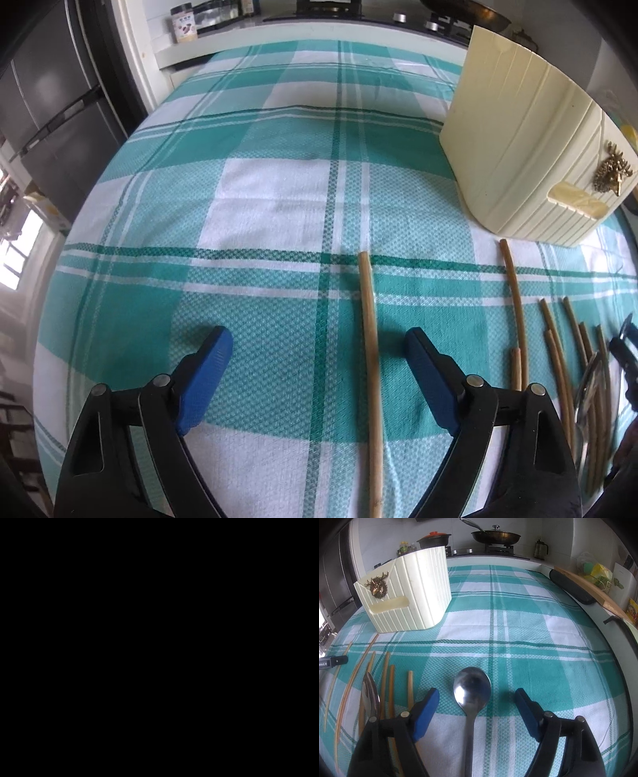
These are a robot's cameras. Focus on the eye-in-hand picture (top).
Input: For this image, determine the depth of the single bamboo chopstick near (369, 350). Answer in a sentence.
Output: Along the camera's viewing axis, the single bamboo chopstick near (369, 350) is 110 millimetres out.
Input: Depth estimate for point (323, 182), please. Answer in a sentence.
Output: From the viewpoint of this photo, point (323, 182) is 161 millimetres away.
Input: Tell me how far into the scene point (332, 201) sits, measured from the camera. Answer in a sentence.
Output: Measured from the camera, point (332, 201) is 153 millimetres away.
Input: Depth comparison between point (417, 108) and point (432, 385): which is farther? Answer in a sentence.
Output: Between point (432, 385) and point (417, 108), the one that lies farther from the camera is point (417, 108).
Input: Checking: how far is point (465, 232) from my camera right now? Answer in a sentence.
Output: In camera coordinates, point (465, 232) has a depth of 144 millimetres.
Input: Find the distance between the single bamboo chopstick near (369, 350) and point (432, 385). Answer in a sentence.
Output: From the single bamboo chopstick near (369, 350) to point (432, 385) it is 39 millimetres.
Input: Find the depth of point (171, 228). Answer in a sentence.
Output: The depth of point (171, 228) is 146 millimetres.
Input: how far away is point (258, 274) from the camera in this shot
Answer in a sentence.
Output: Point (258, 274) appears at a camera distance of 130 millimetres.
